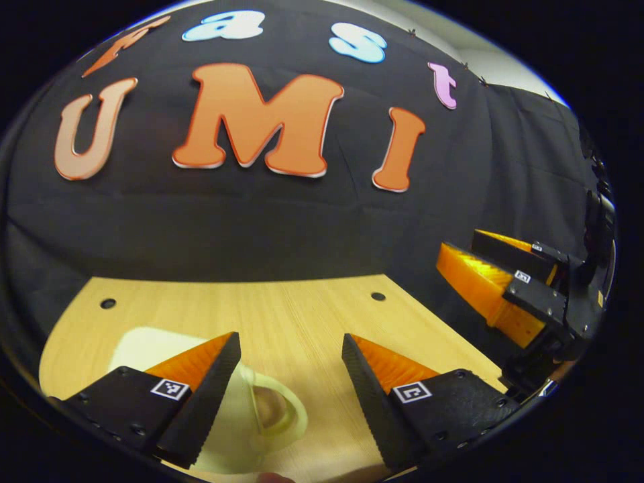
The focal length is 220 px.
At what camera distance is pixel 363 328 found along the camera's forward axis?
563 millimetres

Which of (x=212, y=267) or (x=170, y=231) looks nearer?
(x=170, y=231)

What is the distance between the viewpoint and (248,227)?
1.821 feet

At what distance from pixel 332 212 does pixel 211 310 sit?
47.5cm

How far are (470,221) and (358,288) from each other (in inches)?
31.90

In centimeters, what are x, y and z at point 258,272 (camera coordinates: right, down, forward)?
(-20.1, 11.1, 65.6)

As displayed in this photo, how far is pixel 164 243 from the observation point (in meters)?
0.47

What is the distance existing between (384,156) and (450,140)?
1.189 ft

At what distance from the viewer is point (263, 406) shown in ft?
0.88

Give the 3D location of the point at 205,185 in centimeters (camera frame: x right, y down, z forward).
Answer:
(-27.4, -15.5, 44.3)

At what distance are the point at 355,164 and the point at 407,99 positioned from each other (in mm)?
318

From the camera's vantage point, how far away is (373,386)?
0.262 feet

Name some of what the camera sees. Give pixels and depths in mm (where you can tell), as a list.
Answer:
- wooden tabletop (296, 316): 567 mm
- looped handle (268, 410)

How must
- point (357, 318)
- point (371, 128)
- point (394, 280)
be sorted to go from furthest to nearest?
point (394, 280)
point (357, 318)
point (371, 128)

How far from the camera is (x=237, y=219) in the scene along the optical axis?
20.80 inches

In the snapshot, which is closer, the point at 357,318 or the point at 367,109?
the point at 367,109

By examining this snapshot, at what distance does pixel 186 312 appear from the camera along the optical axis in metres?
0.47

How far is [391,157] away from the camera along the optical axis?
587 mm
